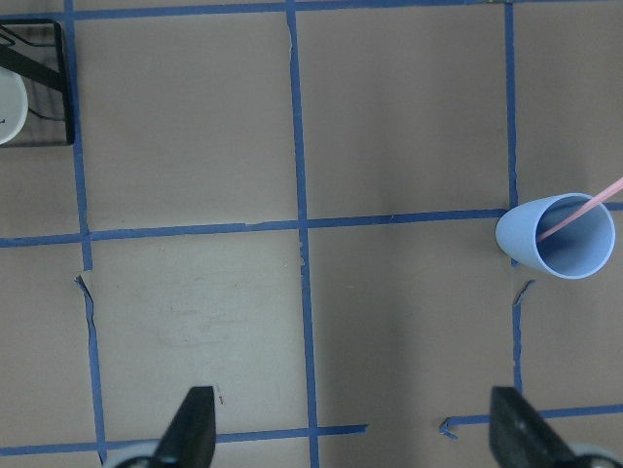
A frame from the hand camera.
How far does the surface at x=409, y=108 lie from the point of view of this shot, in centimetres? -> Approximately 50.4 centimetres.
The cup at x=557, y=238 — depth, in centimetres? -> Estimated at 48.9 centimetres.
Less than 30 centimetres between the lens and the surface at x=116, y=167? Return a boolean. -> false
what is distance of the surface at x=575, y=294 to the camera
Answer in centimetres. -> Maybe 52.2 centimetres.
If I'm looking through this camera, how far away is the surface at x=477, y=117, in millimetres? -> Depth: 507 millimetres.
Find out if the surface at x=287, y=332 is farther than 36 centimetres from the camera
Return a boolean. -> true
